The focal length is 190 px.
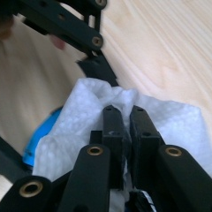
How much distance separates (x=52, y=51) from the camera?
17.0 centimetres

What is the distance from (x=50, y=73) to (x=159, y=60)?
9.5 cm

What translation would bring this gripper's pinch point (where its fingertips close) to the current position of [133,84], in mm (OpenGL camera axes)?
(16, 24, -47)

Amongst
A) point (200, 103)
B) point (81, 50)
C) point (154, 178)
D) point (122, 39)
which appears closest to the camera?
point (154, 178)

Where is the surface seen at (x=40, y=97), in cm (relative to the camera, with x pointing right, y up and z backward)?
(-5.2, 0.7, -15.0)

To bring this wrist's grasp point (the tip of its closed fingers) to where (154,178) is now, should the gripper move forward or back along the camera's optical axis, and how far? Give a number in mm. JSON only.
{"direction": "back", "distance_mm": 40}

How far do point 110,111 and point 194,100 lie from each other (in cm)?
9.9

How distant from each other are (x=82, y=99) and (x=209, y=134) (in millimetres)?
108

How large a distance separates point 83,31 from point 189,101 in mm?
100

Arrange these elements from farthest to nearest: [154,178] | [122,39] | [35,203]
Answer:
[122,39] > [154,178] > [35,203]

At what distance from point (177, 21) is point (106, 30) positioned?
74 mm

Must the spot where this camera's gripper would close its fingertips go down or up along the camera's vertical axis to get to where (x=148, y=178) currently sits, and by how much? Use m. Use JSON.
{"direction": "down", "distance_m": 0.022}

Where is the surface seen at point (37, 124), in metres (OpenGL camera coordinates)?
(-0.050, -0.013, -0.140)

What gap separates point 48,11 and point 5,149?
0.245 feet

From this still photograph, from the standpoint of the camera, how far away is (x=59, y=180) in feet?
0.209

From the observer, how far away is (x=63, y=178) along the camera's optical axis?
65mm

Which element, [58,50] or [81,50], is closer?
[81,50]

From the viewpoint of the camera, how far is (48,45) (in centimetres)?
17.3

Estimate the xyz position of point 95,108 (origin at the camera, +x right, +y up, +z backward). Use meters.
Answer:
(-0.005, -0.001, -0.085)

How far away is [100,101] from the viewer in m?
0.088

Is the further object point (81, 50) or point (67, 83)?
point (67, 83)

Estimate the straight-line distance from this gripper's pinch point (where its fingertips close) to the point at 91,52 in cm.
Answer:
4.3

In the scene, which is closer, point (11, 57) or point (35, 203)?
point (35, 203)

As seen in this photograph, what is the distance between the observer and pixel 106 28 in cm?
18.6

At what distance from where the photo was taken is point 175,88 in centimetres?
15.9

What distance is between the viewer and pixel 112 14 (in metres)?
0.195

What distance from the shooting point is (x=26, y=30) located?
7.07 inches
